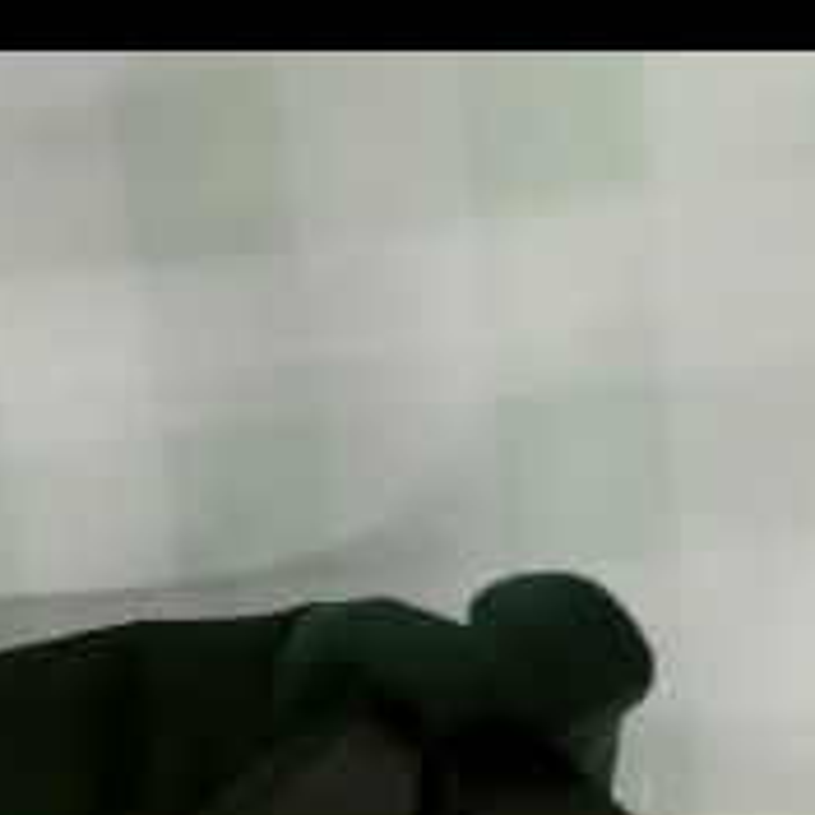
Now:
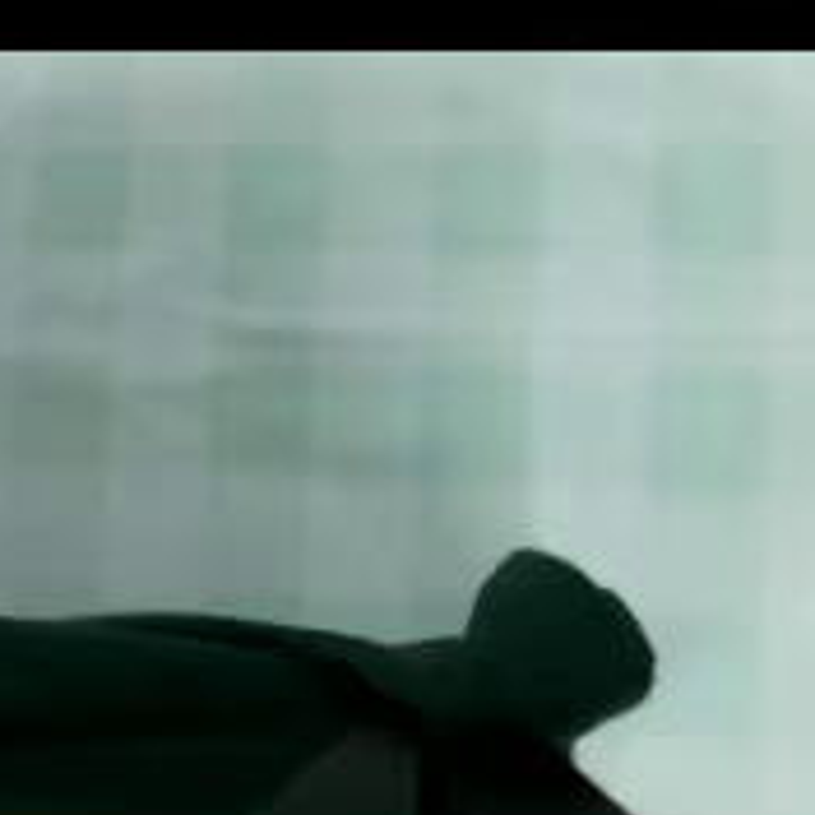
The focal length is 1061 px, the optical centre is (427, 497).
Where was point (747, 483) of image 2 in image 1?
[682, 533]
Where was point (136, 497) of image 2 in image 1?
out of view
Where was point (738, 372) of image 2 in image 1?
[650, 374]
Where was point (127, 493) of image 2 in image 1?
out of view
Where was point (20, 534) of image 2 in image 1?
out of view
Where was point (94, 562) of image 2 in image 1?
out of view
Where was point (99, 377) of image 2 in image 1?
out of view
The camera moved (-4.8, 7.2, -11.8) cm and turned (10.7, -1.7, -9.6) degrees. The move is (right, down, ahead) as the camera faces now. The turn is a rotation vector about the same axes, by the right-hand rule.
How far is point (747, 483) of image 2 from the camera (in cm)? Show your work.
Match in image 1: (682, 533)
Lens distortion: small
Corrected for the turn = (682, 533) rotated by (-10.7, 1.7, 9.6) degrees = (696, 782)
Disparity in y = 782 - 483 = 299 px
Pixels from centre = 782 - 497 = 285 px
Depth = (focal length * move down - pixels from centre * move ahead) / disparity = (1061 * 7.2 - 285 * (-11.8)) / 299 = (7639.2 - (-3363)) / 299 = 11002.2 / 299 = 36.8 cm
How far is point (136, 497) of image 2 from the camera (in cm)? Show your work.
Match in image 1: out of view, so can't triangulate
Depth ≈ 40.1 cm
